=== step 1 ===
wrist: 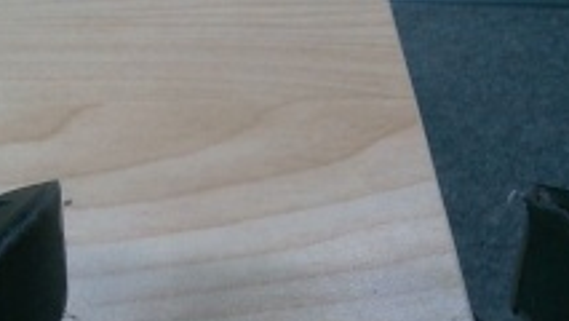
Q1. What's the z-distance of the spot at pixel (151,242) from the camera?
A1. Roughly 5.3 inches

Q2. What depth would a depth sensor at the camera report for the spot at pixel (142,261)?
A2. Roughly 5.1 inches

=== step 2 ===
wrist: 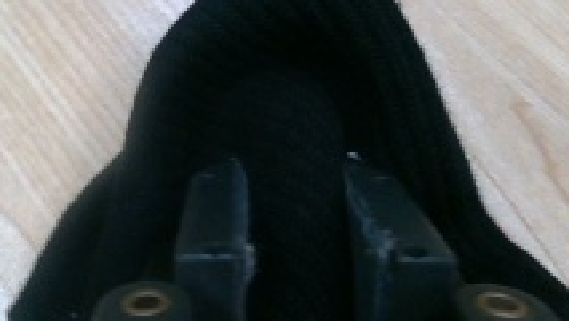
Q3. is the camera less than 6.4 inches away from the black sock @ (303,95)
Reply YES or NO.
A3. YES

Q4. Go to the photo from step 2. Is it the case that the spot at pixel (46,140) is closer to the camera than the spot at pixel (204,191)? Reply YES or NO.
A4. NO

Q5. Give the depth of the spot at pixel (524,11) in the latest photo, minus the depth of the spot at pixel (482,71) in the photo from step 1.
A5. -37.3 inches

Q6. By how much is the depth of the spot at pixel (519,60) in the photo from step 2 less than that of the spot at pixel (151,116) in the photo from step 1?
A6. 0.9 inches

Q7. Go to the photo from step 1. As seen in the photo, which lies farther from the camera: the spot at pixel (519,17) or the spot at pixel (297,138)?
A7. The spot at pixel (519,17)

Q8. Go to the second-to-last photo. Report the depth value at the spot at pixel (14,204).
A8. Roughly 3.2 inches

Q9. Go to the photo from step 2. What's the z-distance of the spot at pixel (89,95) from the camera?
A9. Roughly 4.7 inches

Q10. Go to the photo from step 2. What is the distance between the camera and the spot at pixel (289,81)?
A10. Roughly 3.7 inches

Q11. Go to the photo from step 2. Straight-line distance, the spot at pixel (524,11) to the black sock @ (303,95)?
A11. Roughly 2.9 inches

